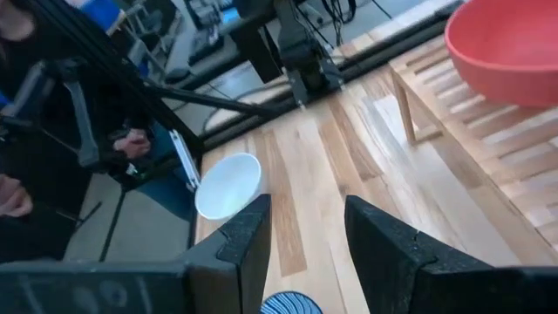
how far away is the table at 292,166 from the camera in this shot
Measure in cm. Roughly 60.3 cm
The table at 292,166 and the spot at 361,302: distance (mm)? Roughly 297 mm
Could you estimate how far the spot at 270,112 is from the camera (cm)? Roughly 72.5 cm
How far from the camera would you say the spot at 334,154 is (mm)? Roughly 570 mm
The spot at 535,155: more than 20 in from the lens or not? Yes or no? No
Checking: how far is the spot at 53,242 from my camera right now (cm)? Roughly 232.0 cm
